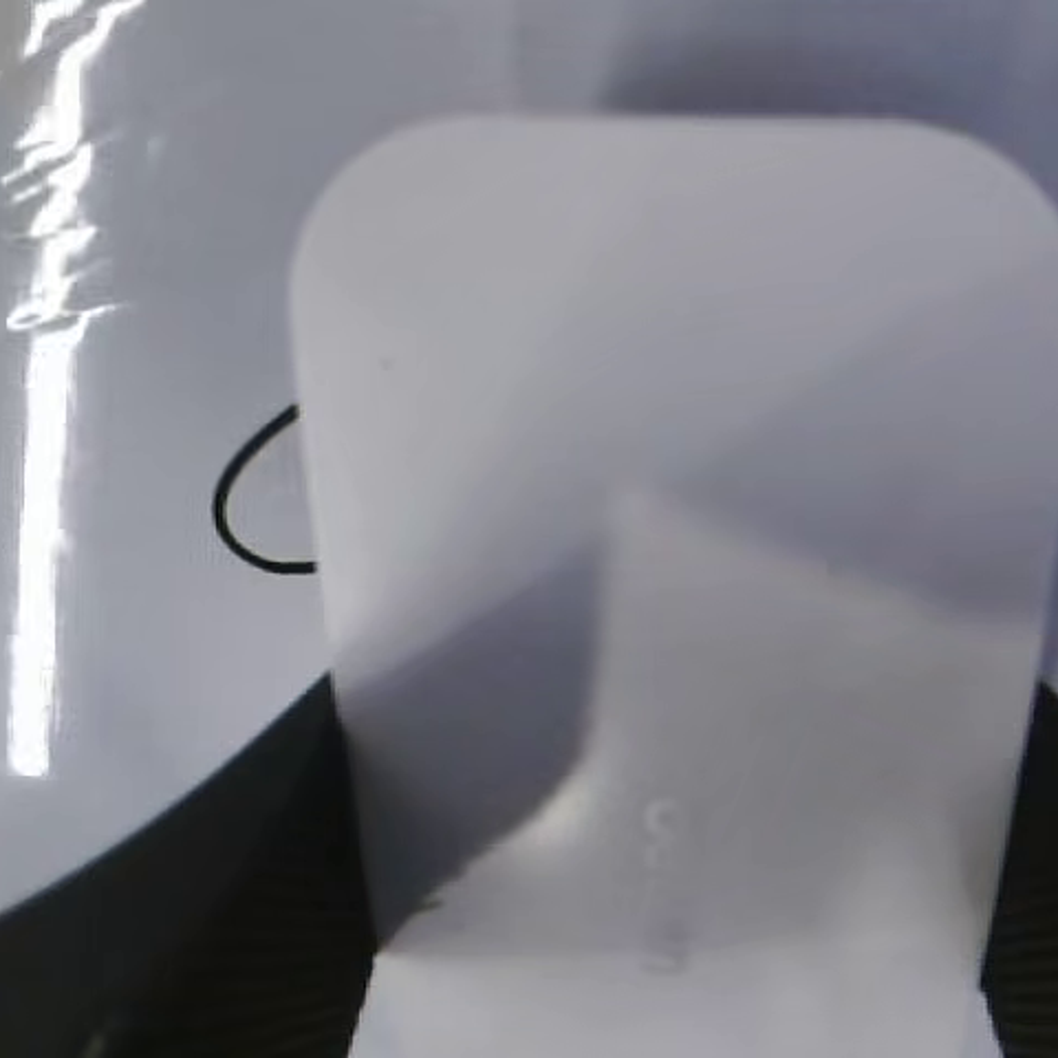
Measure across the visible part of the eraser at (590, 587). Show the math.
Real size ≈ 6.1 cm
Endpoints: (322, 587), (1048, 587)
Apparent size = 1048 - 322 = 726 px
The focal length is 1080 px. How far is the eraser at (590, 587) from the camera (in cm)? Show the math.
Depth = focal length · real size / apparent size = 1080 · 6.1 / 726 = 9.1 cm
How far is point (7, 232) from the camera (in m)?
0.134
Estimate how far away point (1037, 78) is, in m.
0.127
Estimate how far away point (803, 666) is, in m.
0.093
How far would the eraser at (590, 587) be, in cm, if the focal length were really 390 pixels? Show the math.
Depth = focal length · real size / apparent size = 390 · 6.1 / 726 = 3.3 cm
